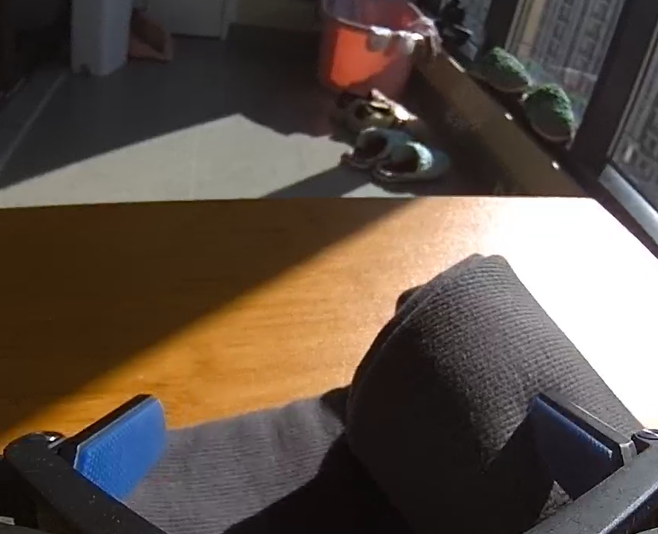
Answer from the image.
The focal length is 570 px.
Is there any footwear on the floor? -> Yes, there are shoes on the floor beyond the table.
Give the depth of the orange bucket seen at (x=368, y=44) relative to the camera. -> 1.9 meters
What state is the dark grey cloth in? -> Partly rolled up
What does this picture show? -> A gripper with blue pads is at a wooden table holding a partly rolled dark grey cloth, with shoes and a bucket on the floor beyond.
